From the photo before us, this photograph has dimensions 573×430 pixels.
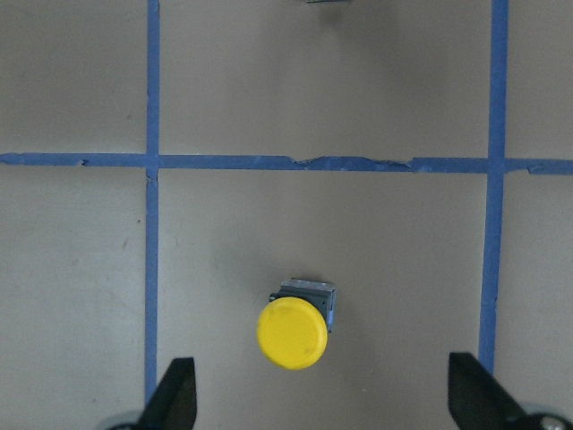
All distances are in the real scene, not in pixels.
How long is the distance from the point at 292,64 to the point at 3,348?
0.330 metres

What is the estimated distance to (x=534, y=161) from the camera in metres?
0.260

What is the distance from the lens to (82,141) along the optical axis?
32.2 centimetres

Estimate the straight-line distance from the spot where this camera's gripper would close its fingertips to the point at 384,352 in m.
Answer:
0.140

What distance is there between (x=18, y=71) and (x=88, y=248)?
0.153 m

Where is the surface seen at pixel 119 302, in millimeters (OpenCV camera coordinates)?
(-131, 68, 323)

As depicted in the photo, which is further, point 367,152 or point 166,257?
point 166,257

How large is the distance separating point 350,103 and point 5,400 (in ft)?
1.219

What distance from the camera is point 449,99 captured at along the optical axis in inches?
10.56

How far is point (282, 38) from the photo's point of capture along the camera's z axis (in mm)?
288

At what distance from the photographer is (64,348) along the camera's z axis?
1.099ft

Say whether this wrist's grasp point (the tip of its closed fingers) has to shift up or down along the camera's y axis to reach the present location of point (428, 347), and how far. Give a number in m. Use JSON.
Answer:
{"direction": "down", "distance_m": 0.031}

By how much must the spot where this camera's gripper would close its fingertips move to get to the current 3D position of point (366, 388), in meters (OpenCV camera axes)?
(0.042, 0.062, 0.128)

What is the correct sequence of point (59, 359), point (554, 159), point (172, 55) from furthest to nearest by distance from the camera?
point (59, 359) → point (172, 55) → point (554, 159)

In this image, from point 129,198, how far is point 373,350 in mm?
210

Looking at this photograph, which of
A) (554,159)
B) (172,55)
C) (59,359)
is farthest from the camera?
(59,359)

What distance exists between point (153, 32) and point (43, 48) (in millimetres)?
95

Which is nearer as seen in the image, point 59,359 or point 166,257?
point 166,257

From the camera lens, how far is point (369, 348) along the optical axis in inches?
11.26

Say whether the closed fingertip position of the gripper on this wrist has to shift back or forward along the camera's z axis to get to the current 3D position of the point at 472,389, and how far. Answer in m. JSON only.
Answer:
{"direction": "back", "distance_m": 0.035}

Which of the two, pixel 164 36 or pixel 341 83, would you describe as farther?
pixel 164 36

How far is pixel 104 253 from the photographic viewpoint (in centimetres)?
32.3

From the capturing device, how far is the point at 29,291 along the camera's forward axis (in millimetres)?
338

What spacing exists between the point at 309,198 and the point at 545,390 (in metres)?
0.197

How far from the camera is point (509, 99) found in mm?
262

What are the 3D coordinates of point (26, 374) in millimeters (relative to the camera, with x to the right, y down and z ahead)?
(-218, 133, 344)

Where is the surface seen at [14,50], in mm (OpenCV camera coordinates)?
(-219, -132, 331)
